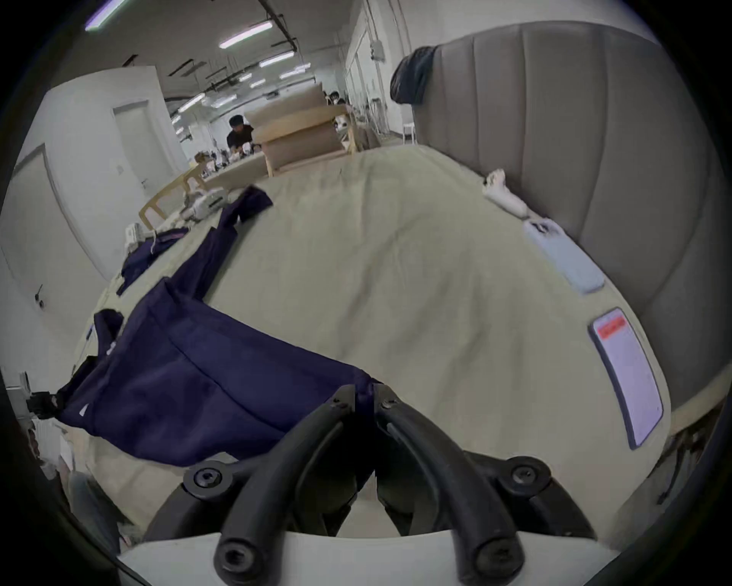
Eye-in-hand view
is pixel (x=440, y=283) further away than 11 centimeters from cam
Reply YES or NO.
Answer: YES
Distance of pixel (x=426, y=318) from the lens?
Answer: approx. 21.3 centimeters
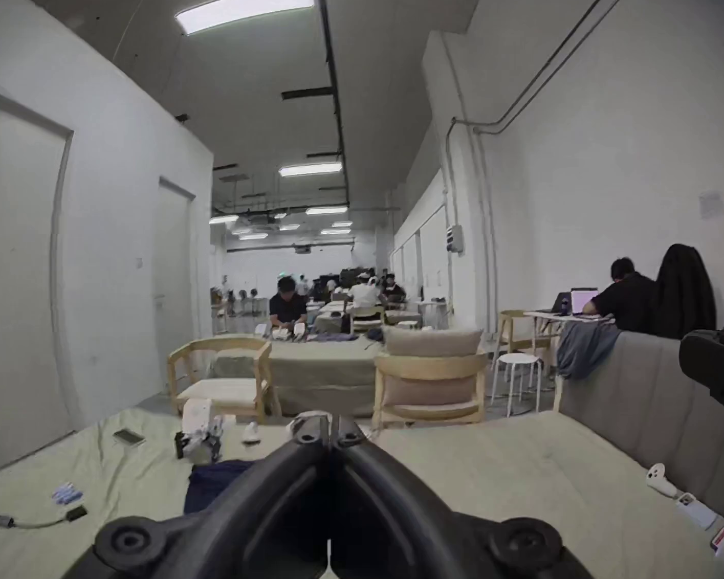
is pixel (x=482, y=229) further away than 700 centimeters from cam
Reply YES or NO.
Answer: NO
Distance of pixel (x=112, y=165) from the lens?
Answer: approx. 169.0 centimeters
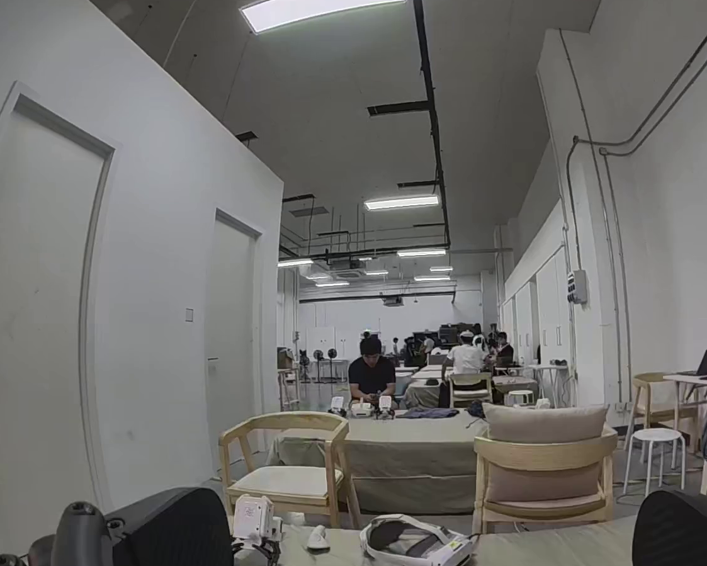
is pixel (x=566, y=177) further away than 200 centimeters from cam
Reply YES or NO.
Answer: YES
Distance of pixel (x=454, y=513) from the lens?
Answer: approx. 177.7 centimeters
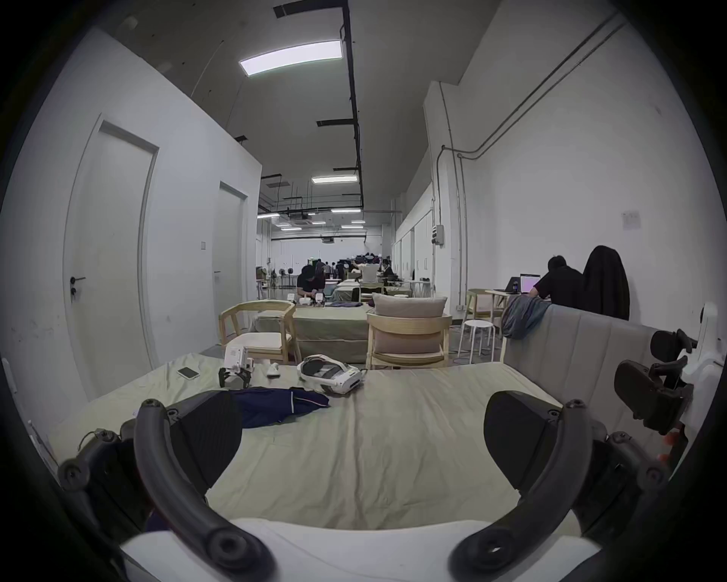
is pixel (x=270, y=131) further away than 800 centimeters from cam
Reply YES or NO.
Answer: NO
Distance of pixel (x=432, y=137) from the lens?
Answer: approx. 401.3 centimeters
